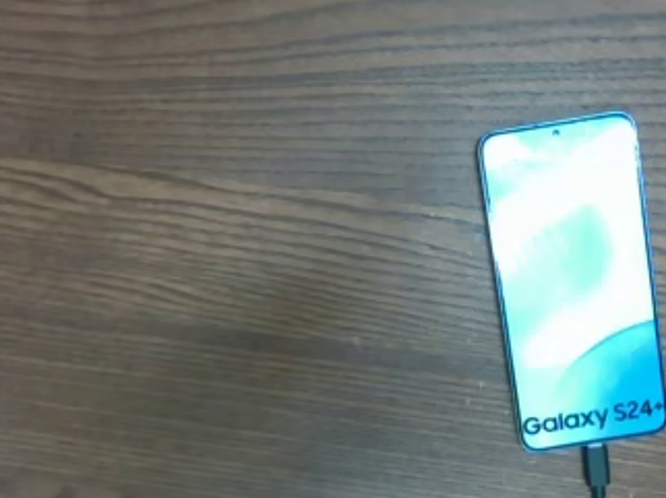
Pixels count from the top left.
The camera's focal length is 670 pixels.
[request] what is distance of the phone to the camera
Options: 31.9 centimeters | 49.0 centimeters
[reply] 31.9 centimeters
[request] How wide is the phone where the fingers would close on it?
Options: 7.5 centimeters | 20.8 centimeters | 12.5 centimeters | 34.7 centimeters
[reply] 7.5 centimeters
[request] wondering how long the phone is
Options: 7.6 centimeters | 10.9 centimeters | 15.7 centimeters | 22.5 centimeters
[reply] 15.7 centimeters
